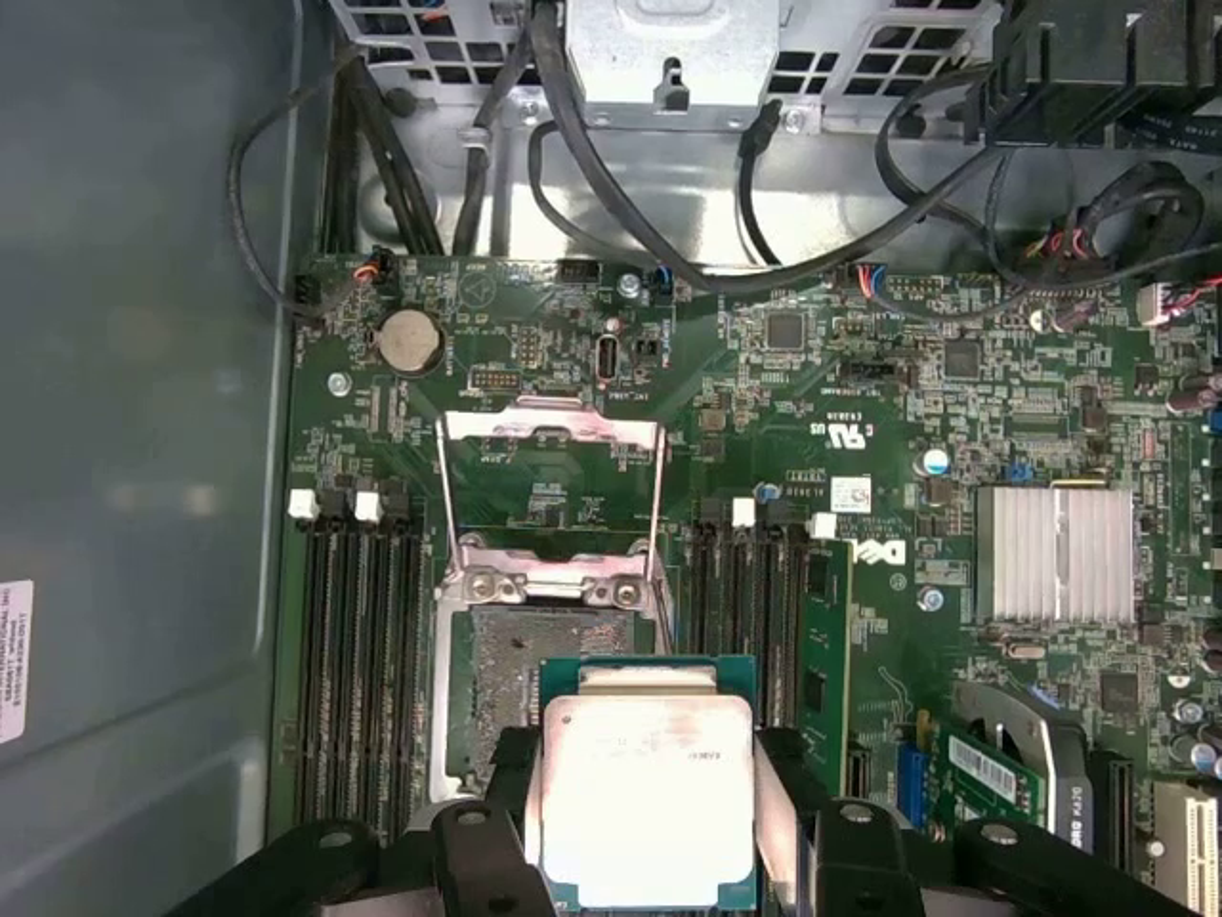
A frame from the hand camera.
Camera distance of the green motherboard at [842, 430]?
246 millimetres
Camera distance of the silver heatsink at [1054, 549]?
231 millimetres
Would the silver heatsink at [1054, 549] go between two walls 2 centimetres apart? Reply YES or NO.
NO
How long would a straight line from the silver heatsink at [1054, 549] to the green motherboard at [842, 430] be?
73 millimetres
